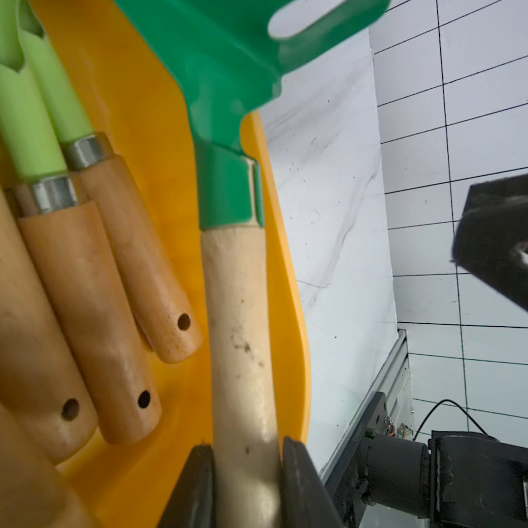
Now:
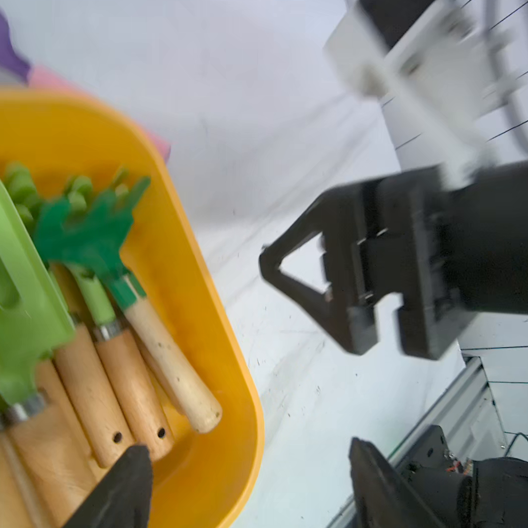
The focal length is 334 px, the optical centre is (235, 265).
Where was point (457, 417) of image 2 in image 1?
[390, 385]
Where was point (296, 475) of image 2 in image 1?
hidden
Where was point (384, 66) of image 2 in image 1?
moved
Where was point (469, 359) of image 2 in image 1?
[399, 331]
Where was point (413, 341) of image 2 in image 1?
moved
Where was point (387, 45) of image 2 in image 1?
moved
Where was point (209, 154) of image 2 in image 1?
hidden
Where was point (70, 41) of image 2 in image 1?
out of view
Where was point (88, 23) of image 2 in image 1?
out of view
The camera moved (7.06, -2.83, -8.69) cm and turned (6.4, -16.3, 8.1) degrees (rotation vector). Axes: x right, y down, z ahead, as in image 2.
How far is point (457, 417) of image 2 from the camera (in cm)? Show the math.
Match in image 1: (390, 385)
Lens distortion: small, but non-square pixels can throw off triangulation
Estimated depth ≈ 49.2 cm
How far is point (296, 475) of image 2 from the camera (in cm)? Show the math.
Match in image 1: hidden, so can't triangulate
Estimated depth ≈ 30.7 cm
